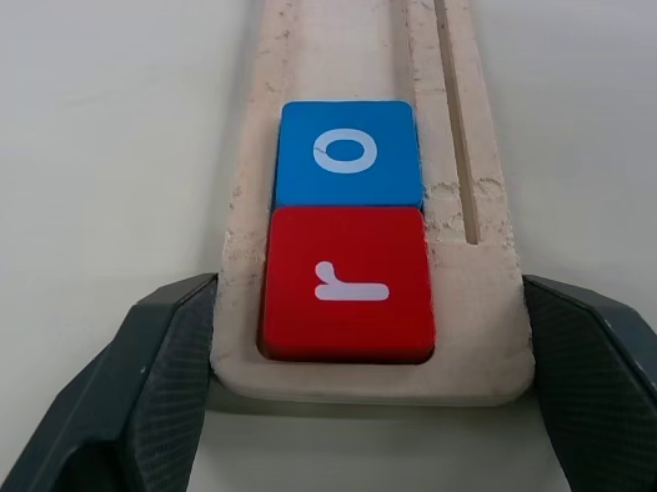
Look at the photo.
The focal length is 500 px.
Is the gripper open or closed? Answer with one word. Open
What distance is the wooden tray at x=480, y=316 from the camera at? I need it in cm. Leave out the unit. 9.3
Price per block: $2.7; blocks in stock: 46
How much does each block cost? $2.7
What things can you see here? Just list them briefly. Two blocks, a wooden holder, gripper fingers, a white surface
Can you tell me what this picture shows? A red block and a blue block, each with a white symbol, sit in a groove of a pale wooden piece between two dark gripper fingers.
